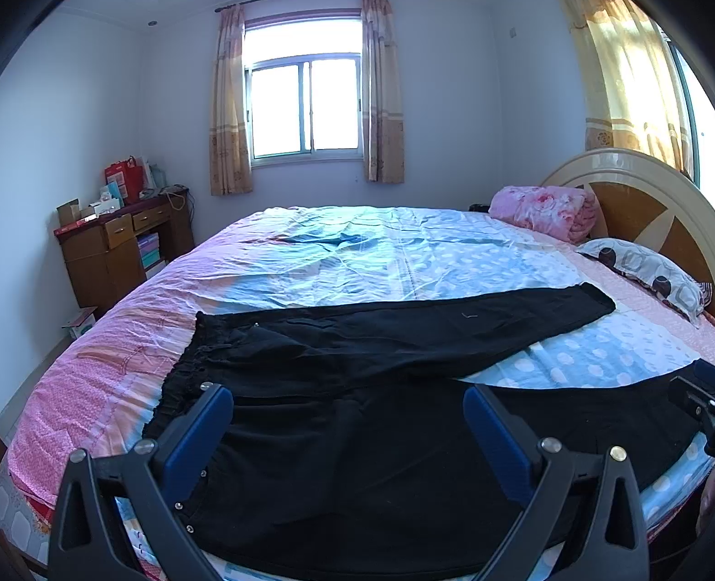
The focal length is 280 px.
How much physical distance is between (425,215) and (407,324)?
0.993 meters

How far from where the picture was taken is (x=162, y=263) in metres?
1.827

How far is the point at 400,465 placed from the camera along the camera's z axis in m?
0.213

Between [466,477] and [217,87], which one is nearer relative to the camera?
[466,477]

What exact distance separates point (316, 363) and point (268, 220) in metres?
1.013

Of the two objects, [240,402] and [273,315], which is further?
[273,315]

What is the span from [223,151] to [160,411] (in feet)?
7.530

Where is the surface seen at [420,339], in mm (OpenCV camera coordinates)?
(93, 71, 400)

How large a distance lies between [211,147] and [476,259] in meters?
2.252

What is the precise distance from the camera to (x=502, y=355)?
35.4cm

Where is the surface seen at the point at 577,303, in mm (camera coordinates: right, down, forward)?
(509, 21, 496)

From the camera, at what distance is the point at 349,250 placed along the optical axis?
75.5cm

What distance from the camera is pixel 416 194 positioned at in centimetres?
224.5

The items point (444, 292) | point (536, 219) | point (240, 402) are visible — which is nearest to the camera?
point (240, 402)

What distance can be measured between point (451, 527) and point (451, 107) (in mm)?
2606

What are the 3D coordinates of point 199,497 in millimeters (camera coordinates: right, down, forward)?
(-138, 181, 165)

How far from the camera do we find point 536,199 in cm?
114.2

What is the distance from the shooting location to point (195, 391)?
27.2 centimetres

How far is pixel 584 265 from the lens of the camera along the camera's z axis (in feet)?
2.379

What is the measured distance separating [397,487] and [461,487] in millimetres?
58

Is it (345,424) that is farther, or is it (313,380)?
(313,380)

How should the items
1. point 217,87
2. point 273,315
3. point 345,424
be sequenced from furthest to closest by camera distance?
point 217,87 → point 273,315 → point 345,424

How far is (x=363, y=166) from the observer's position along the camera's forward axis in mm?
2147
